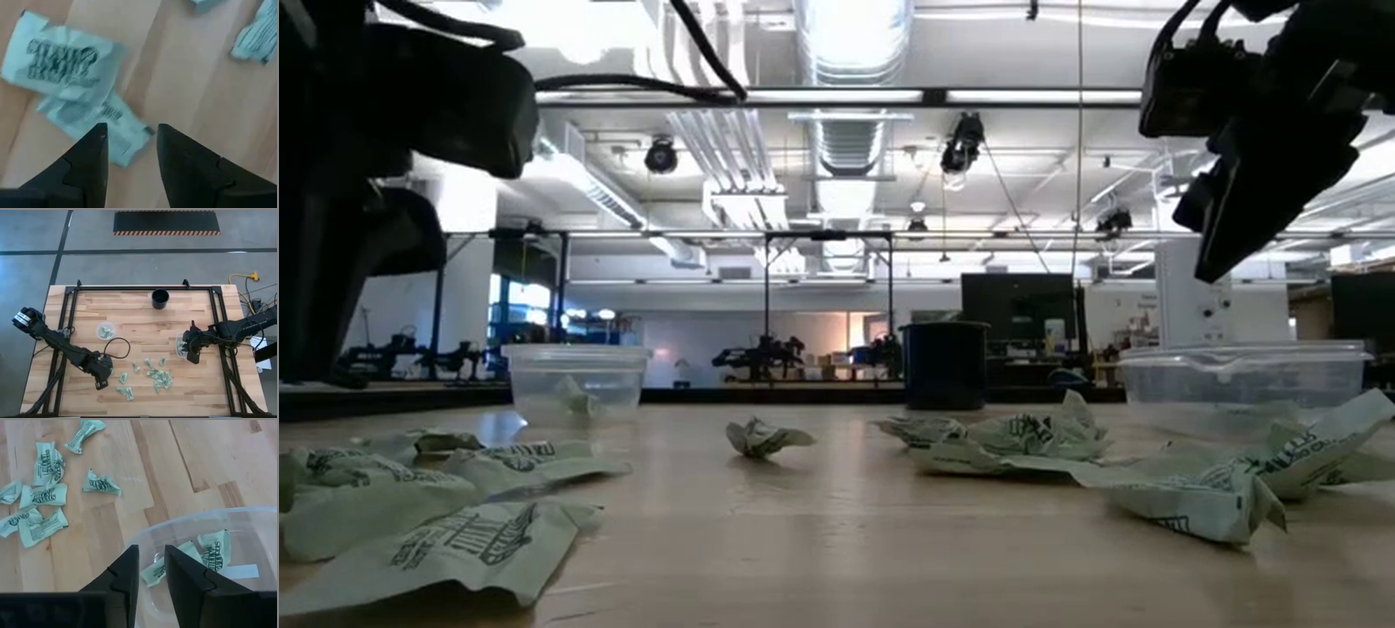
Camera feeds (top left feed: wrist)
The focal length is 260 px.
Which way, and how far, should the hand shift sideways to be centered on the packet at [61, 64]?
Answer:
left by 3.3 centimeters
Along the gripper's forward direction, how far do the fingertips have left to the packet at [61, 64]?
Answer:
2.5 centimeters
